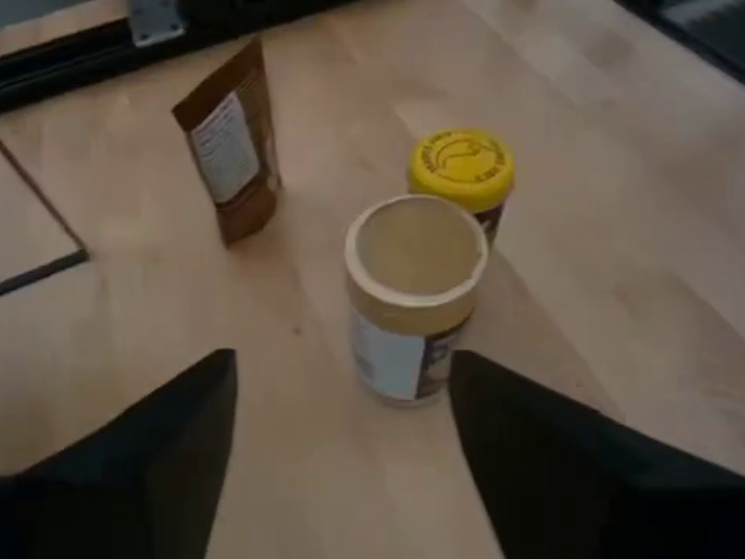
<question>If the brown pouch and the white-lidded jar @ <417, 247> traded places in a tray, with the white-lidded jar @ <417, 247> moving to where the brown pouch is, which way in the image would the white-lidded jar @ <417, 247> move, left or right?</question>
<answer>Left</answer>
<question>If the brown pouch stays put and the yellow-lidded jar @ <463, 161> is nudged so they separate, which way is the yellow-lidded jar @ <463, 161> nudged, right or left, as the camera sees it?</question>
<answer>Right</answer>
